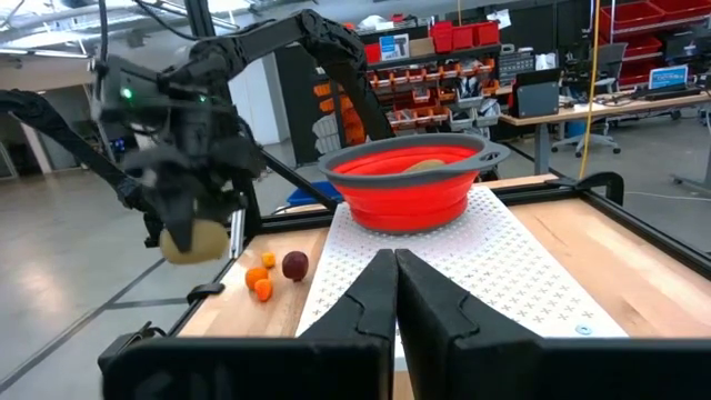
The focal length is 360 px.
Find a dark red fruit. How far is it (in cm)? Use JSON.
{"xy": [294, 265], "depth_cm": 59.8}
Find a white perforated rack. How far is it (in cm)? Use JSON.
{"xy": [482, 250], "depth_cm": 34.3}
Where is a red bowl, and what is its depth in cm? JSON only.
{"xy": [401, 201], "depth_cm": 36.2}
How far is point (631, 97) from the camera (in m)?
2.404
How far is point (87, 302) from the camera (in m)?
2.617
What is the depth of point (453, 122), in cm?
241.3
